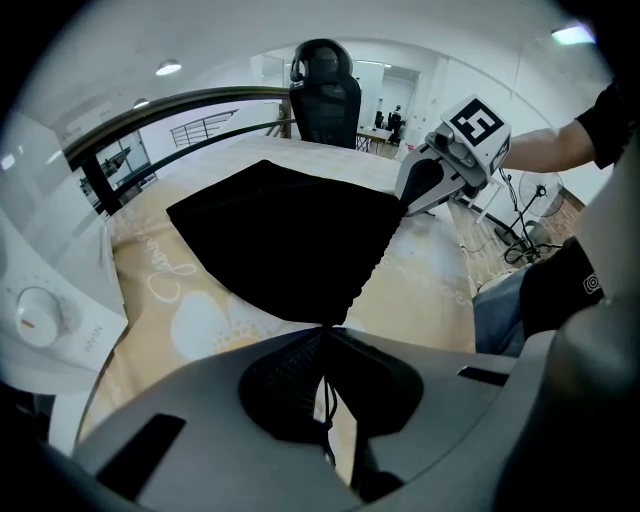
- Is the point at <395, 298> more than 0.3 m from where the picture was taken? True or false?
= False.
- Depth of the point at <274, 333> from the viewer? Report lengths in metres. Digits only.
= 0.110
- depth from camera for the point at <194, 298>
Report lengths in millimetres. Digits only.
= 119
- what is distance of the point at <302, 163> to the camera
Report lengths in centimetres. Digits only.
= 34.7
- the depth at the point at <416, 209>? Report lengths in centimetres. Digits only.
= 18.7
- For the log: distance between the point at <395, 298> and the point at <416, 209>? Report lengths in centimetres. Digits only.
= 13.3
